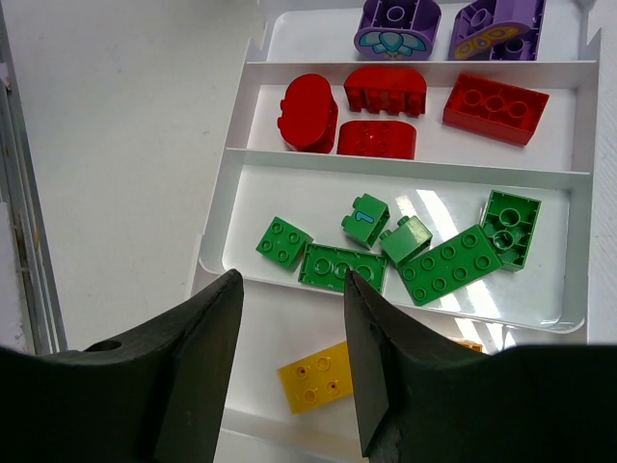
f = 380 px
<question>To get the green lego brick at (466, 258) over to the small green lego at (367, 222), would it have to go right or left in the image?</question>
<answer>left</answer>
<question>If the robot's other arm moved the purple lego at (397, 29) into line with this gripper, toward which side of the image would it move it?</question>
<answer>left</answer>
<question>Which direction on screen, down or up, brings the small green lego at (367, 222) to the purple lego at (397, 29)?</question>
<answer>up</answer>
<question>Up or down in the image: which way must the purple lego at (397, 29) move to reach the green lego brick at (466, 258)?</question>
<answer>down</answer>
